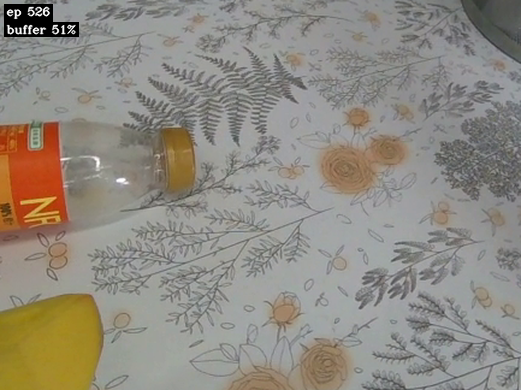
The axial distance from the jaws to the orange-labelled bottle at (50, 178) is 14 centimeters.
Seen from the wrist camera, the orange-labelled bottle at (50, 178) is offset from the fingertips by 15 centimeters to the left.
